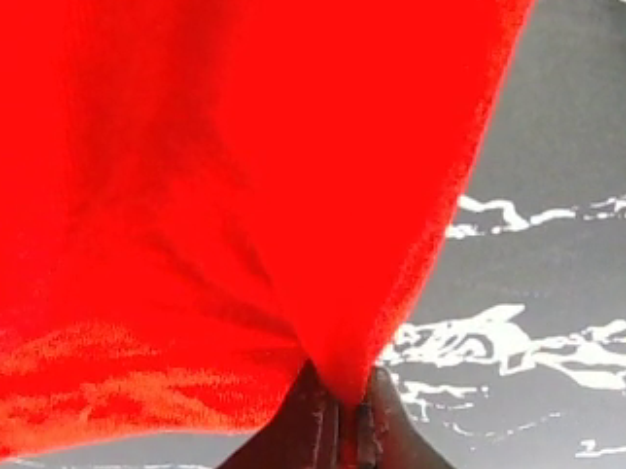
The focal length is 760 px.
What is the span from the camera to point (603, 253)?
0.134 m

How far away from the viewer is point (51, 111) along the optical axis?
100mm

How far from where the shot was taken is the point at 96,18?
9.0 cm

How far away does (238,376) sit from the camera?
0.479 ft

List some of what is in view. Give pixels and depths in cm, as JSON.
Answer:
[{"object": "red cloth", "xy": [127, 100], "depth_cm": 10.0}]

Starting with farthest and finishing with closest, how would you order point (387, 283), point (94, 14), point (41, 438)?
point (41, 438)
point (387, 283)
point (94, 14)

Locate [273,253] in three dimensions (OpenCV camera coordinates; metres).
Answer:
(-0.006, 0.003, 0.118)

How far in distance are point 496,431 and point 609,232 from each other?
0.274ft

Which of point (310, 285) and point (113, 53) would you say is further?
point (310, 285)

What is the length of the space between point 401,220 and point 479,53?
29 mm

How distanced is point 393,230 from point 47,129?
1.94 inches

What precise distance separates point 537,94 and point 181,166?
0.166 feet

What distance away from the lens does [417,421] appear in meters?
0.107

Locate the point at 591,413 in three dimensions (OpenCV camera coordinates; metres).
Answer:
(0.072, 0.046, 0.187)

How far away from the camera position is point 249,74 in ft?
0.319

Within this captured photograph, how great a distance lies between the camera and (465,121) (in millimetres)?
99

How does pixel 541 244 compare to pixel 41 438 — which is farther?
pixel 41 438

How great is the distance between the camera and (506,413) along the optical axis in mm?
186
